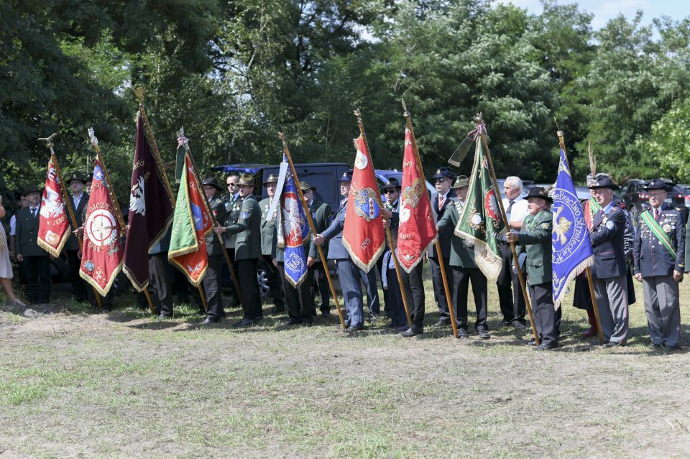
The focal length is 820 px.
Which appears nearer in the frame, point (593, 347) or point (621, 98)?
point (593, 347)

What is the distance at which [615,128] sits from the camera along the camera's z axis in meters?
37.6

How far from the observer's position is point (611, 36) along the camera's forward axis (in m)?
42.3

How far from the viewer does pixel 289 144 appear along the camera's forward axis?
22.6 meters

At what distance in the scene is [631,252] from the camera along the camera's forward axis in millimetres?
10227

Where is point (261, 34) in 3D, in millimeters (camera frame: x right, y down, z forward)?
(-2313, -5400, 22562)

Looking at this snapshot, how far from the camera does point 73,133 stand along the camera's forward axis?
46.8 ft

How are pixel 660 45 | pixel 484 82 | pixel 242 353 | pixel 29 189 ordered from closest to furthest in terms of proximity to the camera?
pixel 242 353 < pixel 29 189 < pixel 484 82 < pixel 660 45

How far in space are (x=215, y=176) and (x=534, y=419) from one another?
17.0m

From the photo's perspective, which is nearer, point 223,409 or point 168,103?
point 223,409

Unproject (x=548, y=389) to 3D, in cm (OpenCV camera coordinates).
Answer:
(171, 135, 686)

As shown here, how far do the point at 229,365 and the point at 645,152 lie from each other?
31282 millimetres

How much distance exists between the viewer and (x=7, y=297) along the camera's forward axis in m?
12.0

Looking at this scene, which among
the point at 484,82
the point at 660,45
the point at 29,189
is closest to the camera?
the point at 29,189

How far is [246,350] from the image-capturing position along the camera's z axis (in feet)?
29.0

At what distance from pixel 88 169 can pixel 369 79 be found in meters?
12.0

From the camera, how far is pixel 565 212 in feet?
28.3

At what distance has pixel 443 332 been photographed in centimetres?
994

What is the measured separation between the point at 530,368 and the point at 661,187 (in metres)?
2.52

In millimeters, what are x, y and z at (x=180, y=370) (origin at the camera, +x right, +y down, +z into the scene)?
(-1582, 1351, 7836)

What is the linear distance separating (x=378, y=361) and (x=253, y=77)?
606 inches

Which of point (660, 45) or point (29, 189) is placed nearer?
point (29, 189)

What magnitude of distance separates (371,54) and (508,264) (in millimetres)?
18142
